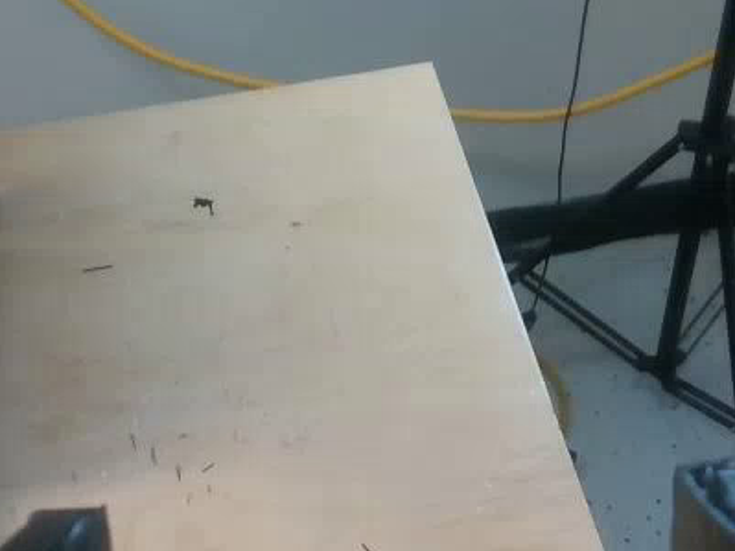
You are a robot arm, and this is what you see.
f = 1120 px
Prompt: I'd like the distance from the camera to the spot at pixel (481, 94).
1. 543.3 cm
2. 132.7 cm
3. 268.5 cm
4. 1099.5 cm
Response: 2.

Prompt: How far is the spot at pixel (240, 535) from where the picture was taken?
1. 110.3 cm
2. 50.5 cm
3. 526.4 cm
4. 241.0 cm
Response: 2.

Prompt: Tell me the distance between the camera and the spot at pixel (636, 131).
1. 236.9 cm
2. 142.3 cm
Response: 2.

Prompt: Is the spot at pixel (122, 58) or is the spot at pixel (198, 498) the farther one from the camera?
1. the spot at pixel (198, 498)
2. the spot at pixel (122, 58)
Response: 2.

Prompt: Along the viewing direction, how far away is the spot at pixel (618, 531)?
1. 130.8 cm
2. 282.9 cm
Response: 1.

Prompt: What distance separates the spot at pixel (398, 472) from the camera?
1. 52.3 cm
2. 101.2 cm
3. 195.9 cm
Response: 1.

Prompt: From the spot at pixel (122, 58), how far is the spot at pixel (240, 535)?
1. 168.5 cm
2. 355.0 cm
3. 747.9 cm
4. 80.0 cm
Response: 4.

